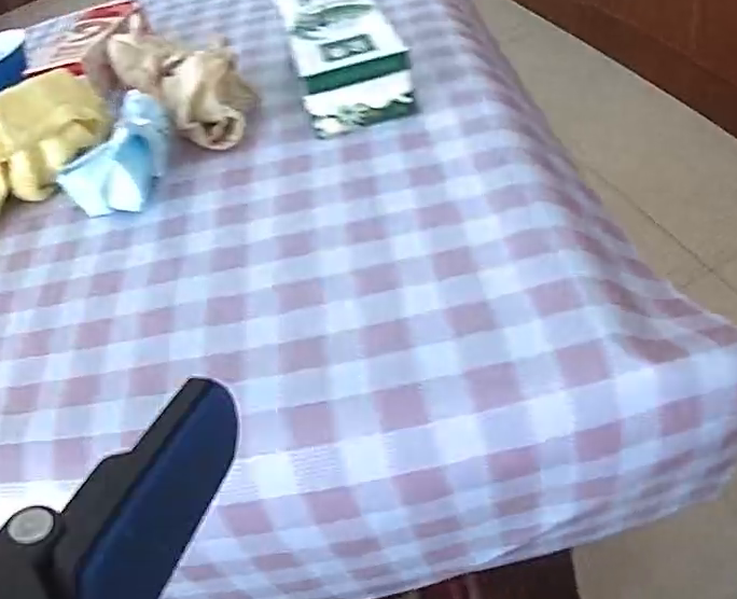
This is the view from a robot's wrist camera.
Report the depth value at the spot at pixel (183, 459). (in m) The camera is 0.096 meters from the spot at pixel (183, 459).
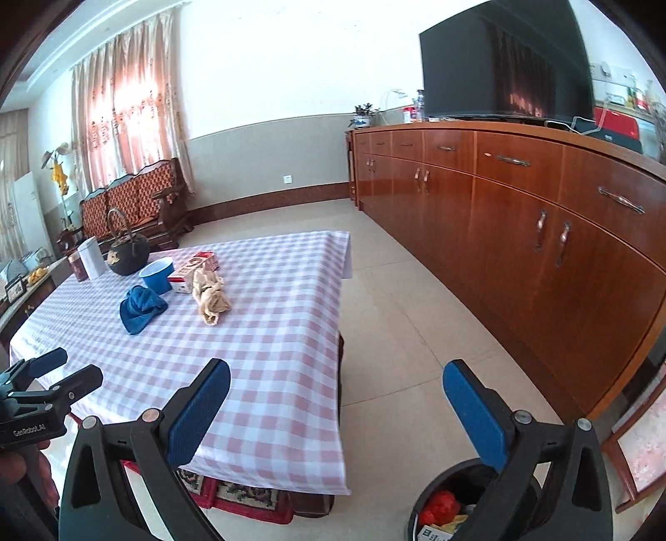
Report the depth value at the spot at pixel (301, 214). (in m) The camera is 2.408 meters from the spot at pixel (301, 214).
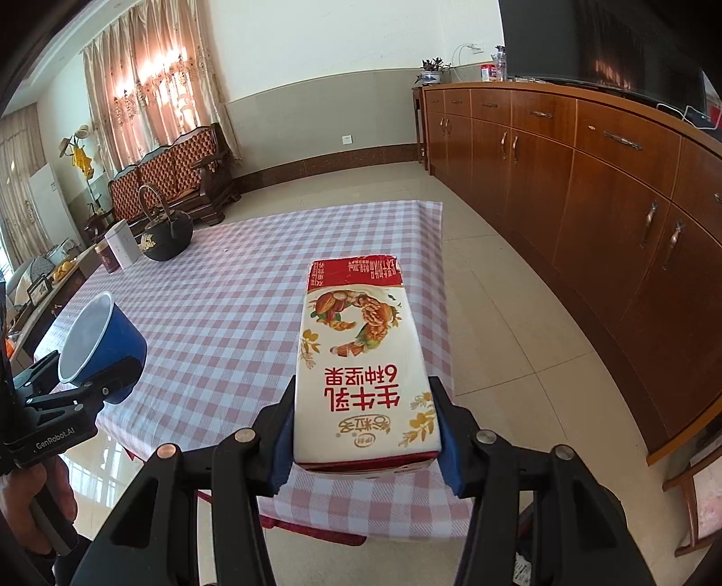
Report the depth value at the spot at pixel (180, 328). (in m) The camera is 0.336 meters from the spot at pixel (180, 328).
